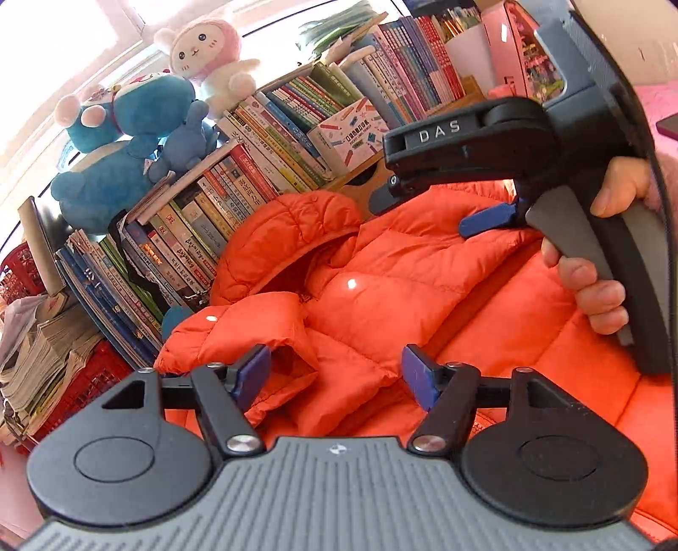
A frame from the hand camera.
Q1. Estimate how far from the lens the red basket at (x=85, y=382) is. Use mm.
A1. 355 millimeters.

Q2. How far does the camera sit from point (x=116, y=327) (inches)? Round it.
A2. 15 inches.

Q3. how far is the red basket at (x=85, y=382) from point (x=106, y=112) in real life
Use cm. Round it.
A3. 42 centimeters.

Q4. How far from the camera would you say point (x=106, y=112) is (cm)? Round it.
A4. 34 centimeters.

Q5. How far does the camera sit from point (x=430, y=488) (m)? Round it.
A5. 0.05 meters.

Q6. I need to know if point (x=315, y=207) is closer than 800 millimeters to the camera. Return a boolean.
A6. True

